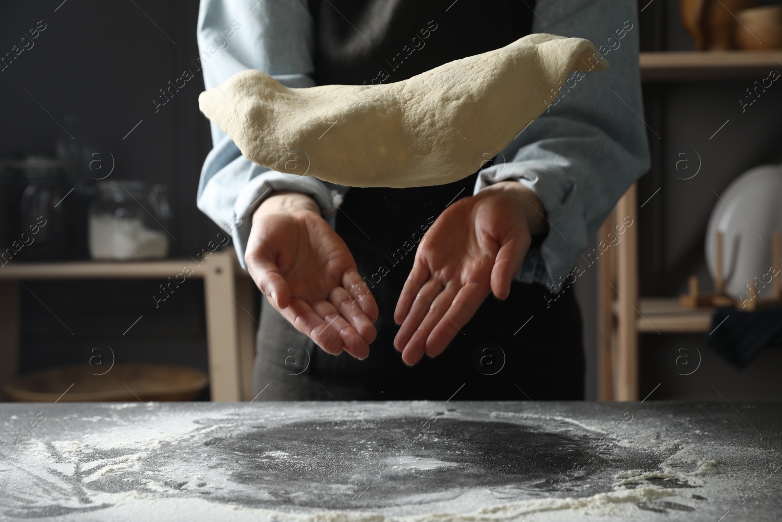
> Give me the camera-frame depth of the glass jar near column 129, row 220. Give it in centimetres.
Roughly 157.7 cm
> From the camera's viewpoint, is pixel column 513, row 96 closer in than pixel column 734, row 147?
Yes
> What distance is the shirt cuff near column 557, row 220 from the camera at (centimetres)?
Roughly 89.0 cm
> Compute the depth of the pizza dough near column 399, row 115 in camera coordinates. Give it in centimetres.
Roughly 80.5 cm
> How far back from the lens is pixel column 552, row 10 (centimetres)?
Roughly 93.6 cm
